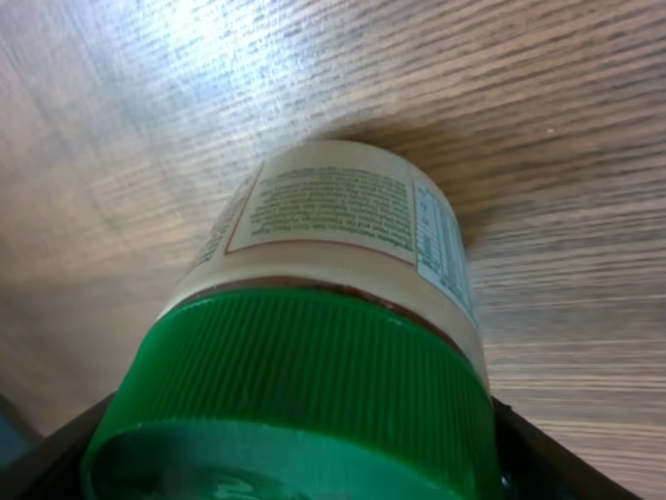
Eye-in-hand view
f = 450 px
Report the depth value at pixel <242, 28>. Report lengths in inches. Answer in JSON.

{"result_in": 4.8}

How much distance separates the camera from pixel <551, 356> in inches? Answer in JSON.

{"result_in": 5.6}

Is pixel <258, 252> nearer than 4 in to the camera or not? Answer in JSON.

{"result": true}

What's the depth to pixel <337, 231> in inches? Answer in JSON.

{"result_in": 3.2}

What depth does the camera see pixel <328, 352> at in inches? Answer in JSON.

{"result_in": 2.4}

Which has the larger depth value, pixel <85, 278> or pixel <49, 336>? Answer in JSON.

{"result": "pixel <49, 336>"}

